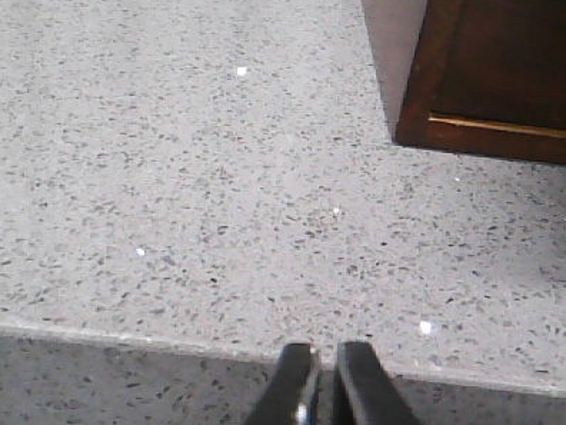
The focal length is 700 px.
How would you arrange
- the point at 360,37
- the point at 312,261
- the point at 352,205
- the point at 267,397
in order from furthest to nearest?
the point at 360,37
the point at 352,205
the point at 312,261
the point at 267,397

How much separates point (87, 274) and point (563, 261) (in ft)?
0.501

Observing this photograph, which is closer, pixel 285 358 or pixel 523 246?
pixel 285 358

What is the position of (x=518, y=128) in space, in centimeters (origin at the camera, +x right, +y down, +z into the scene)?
(9.3, -3.3, 27.2)

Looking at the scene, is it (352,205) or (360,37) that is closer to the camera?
(352,205)

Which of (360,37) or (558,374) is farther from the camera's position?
(360,37)

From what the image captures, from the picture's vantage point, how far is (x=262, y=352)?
19.1 centimetres

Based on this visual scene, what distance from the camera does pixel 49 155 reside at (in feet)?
0.813

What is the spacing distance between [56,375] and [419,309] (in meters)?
0.103

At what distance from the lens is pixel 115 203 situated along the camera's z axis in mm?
231

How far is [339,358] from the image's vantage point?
0.106 m

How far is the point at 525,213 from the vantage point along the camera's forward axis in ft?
0.830

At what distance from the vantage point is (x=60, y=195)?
23.1 cm

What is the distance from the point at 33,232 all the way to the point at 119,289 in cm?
3.5

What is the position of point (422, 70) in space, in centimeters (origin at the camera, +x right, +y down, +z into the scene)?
(5.2, -5.3, 26.0)

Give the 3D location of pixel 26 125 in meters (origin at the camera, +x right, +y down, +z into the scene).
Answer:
(-0.092, -0.031, 0.260)

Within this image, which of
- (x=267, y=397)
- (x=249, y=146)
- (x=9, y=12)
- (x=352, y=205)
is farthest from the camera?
(x=9, y=12)

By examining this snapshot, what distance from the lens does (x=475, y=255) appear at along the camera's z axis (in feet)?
0.758

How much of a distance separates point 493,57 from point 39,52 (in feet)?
0.616

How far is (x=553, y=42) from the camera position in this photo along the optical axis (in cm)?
25.0

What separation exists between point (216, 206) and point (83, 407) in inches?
2.86

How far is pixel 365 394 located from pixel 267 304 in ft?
0.363

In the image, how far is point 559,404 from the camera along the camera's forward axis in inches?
7.55
